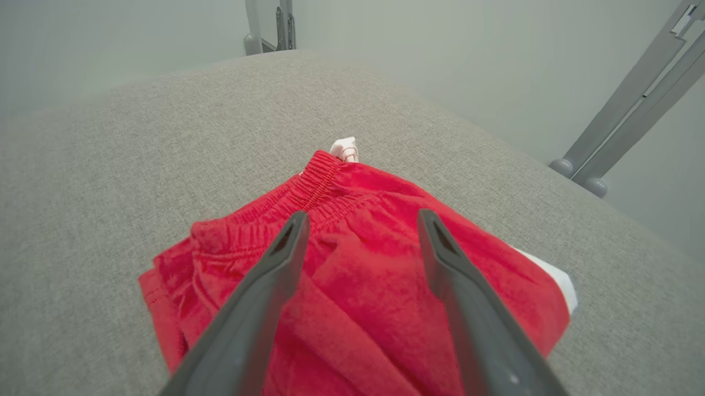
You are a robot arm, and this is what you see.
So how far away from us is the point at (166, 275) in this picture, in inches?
5.3 inches
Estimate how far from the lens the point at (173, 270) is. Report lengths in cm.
13.5 centimeters
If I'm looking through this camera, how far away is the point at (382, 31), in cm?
69.9 centimeters
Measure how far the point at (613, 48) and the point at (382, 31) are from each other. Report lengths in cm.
48.7 centimeters
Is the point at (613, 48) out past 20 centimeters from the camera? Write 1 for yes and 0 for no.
1
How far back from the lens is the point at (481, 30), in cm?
52.0 centimeters
